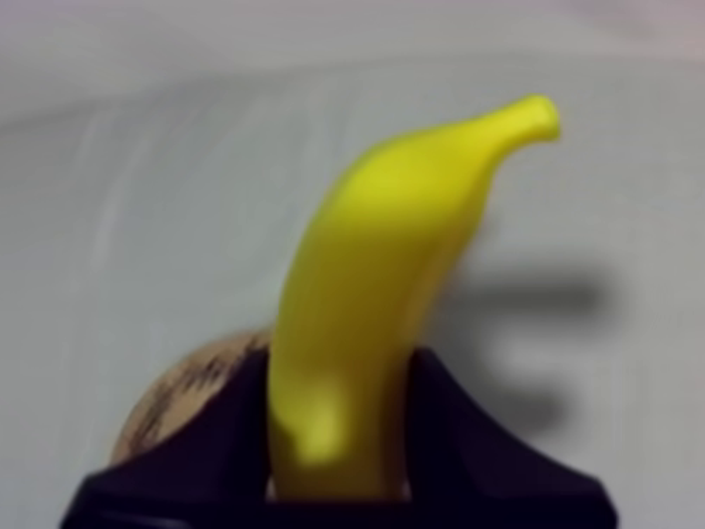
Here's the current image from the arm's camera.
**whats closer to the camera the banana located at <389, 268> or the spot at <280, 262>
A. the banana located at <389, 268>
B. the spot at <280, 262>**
A

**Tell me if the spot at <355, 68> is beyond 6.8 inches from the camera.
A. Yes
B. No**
A

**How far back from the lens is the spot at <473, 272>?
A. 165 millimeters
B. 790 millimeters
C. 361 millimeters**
C

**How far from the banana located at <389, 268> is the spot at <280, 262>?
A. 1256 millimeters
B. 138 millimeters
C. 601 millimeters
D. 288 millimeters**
D

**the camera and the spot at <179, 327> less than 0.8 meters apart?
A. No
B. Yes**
B

